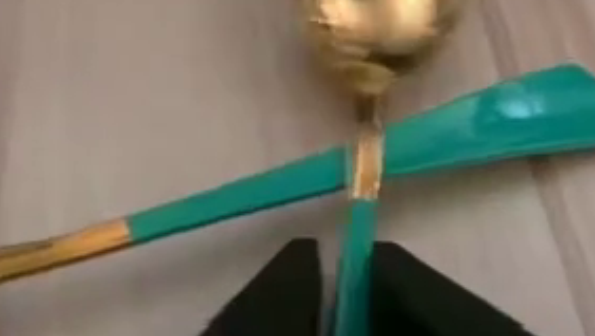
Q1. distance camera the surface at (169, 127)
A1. It's 4.1 inches away.

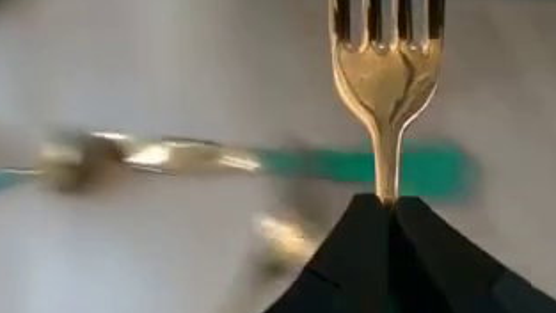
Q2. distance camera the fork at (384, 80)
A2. It's 4.4 inches away.

